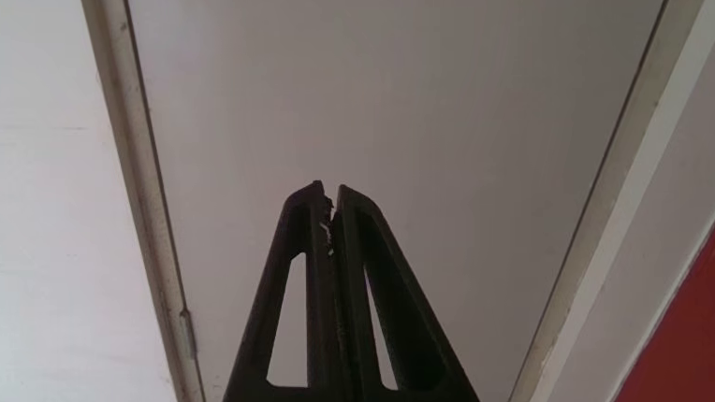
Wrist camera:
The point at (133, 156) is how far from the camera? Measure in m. 0.670 m
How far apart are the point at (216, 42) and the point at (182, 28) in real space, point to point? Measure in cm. 3.5 cm
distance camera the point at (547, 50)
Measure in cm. 62.5 cm
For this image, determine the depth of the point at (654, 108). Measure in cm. 66.5 cm
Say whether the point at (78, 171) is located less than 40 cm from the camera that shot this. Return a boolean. False
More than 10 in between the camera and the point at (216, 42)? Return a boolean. True
